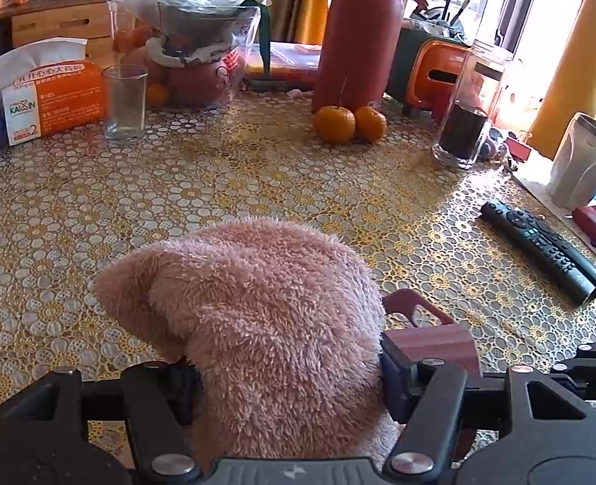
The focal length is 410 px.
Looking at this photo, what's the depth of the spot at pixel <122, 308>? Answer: The depth is 0.119 meters.
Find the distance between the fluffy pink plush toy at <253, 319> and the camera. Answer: About 0.106 meters.
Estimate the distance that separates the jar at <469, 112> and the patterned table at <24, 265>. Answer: 0.524 meters or so.
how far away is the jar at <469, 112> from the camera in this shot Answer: Roughly 0.485 meters.
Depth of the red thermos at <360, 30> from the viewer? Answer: 0.475 meters, roughly.
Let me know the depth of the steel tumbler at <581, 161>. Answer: 0.457 meters.
